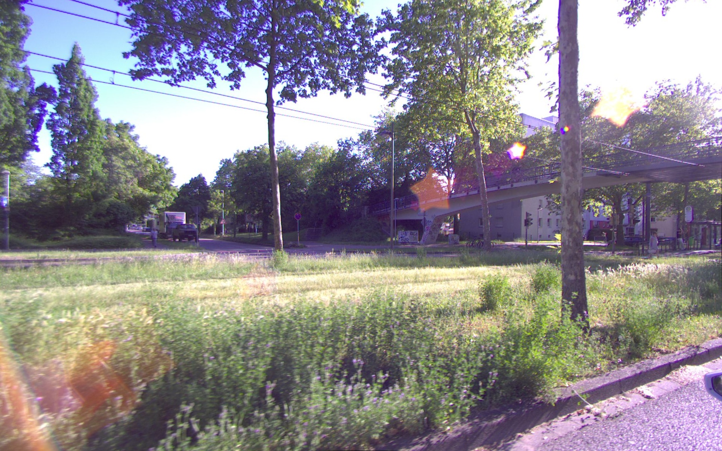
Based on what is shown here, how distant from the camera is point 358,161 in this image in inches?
2102

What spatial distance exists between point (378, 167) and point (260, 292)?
4604 centimetres

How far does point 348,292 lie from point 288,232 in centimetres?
4276

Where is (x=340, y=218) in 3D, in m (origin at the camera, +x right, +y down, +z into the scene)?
(-3.02, -1.20, 47.51)

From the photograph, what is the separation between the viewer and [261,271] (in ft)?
36.9

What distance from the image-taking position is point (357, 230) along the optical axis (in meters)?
40.8

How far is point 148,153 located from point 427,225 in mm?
31761

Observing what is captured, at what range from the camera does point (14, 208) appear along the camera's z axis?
26.2 metres

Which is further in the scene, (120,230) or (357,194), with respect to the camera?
(357,194)

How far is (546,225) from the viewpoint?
59.2 meters

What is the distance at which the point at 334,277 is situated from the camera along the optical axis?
381 inches

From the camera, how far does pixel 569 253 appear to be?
488cm

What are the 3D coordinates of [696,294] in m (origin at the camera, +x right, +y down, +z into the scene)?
(7.09, 1.37, 7.89)

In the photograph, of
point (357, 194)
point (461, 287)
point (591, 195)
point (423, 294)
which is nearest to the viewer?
point (423, 294)

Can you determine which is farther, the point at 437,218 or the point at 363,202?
the point at 363,202

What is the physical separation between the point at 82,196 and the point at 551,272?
3171 cm

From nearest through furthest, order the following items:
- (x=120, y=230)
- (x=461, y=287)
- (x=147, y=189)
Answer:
(x=461, y=287)
(x=120, y=230)
(x=147, y=189)

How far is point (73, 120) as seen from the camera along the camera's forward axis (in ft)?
89.1

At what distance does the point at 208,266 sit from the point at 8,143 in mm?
28636

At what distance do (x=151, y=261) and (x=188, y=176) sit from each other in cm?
6636

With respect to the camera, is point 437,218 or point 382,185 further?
point 382,185

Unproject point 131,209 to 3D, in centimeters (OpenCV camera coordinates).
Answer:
(-2140, -165, 3403)

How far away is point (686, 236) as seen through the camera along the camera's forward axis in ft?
103
